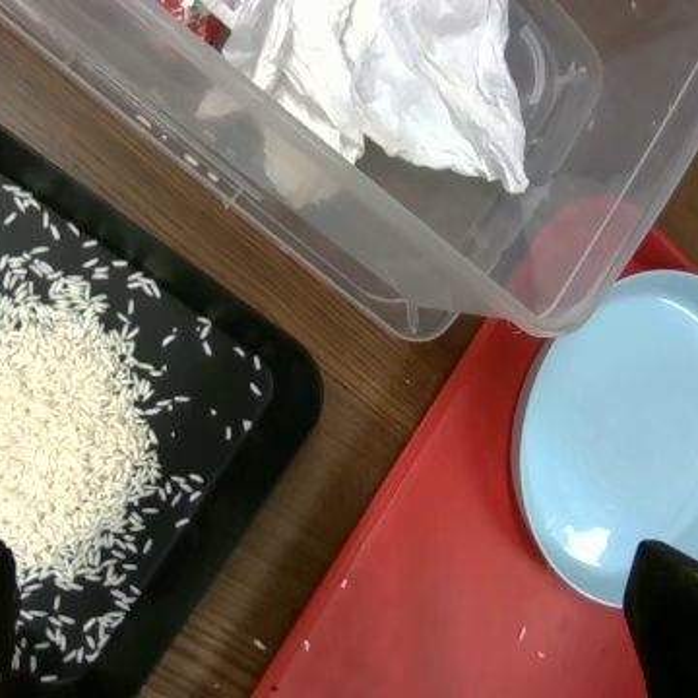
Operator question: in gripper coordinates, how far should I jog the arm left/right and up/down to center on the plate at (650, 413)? 186 millimetres to the right / 118 millimetres down
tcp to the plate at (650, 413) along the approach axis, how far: ~237 millimetres
